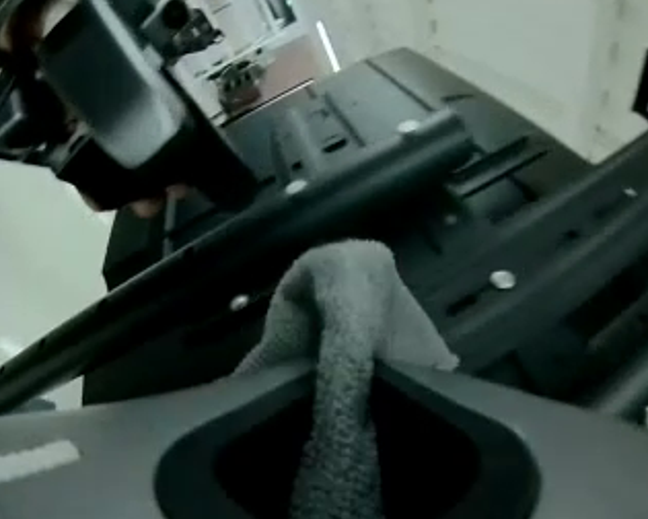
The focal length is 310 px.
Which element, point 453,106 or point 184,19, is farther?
point 453,106

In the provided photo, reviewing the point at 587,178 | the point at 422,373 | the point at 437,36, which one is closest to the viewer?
the point at 422,373

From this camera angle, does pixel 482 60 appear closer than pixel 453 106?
No

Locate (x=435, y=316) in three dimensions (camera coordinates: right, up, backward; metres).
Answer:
(0.068, -0.036, -0.186)

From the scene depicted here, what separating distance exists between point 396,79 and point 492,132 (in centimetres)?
23.7

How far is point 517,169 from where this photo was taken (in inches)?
10.83

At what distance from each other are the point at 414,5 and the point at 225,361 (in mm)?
3041

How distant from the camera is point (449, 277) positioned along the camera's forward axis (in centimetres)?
19.2

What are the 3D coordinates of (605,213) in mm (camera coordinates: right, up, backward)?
(193, 25, -162)

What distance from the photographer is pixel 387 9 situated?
2.706 meters

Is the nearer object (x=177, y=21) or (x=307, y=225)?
(x=177, y=21)

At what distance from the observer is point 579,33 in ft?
3.021

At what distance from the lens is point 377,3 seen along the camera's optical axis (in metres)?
2.815

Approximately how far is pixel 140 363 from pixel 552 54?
2.168m

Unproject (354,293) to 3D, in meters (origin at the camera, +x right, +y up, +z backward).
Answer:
(0.011, -0.012, -0.109)

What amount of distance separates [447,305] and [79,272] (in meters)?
1.988

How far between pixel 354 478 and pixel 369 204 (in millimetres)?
165

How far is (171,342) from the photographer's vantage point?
0.786ft

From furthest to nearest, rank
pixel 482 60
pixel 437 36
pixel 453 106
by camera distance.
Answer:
1. pixel 437 36
2. pixel 482 60
3. pixel 453 106

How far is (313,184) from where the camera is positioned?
21.7cm

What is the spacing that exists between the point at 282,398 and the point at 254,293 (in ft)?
0.505

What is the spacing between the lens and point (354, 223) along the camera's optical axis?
221 mm

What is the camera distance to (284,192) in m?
0.222
